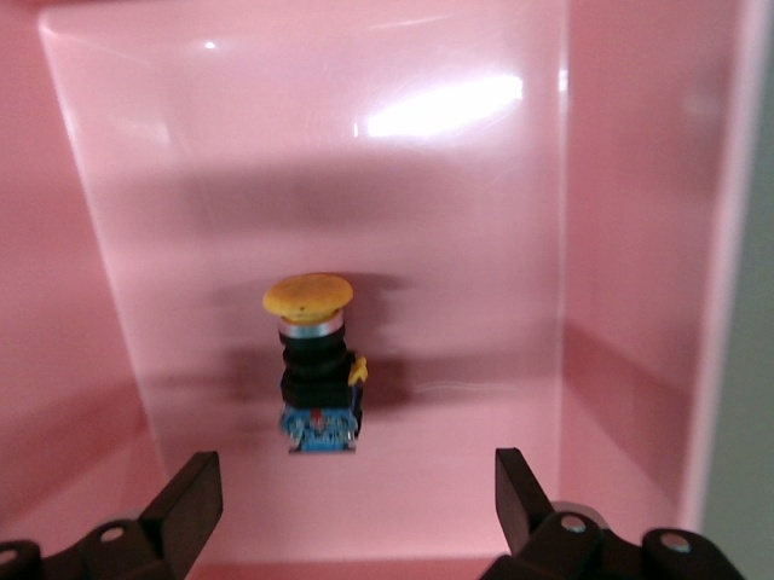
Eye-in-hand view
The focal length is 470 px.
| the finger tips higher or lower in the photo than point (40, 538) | higher |
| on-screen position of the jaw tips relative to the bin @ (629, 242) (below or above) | below |
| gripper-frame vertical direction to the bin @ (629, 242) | up |
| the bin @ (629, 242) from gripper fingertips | 5 inches |
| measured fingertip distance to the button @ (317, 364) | 2 inches |
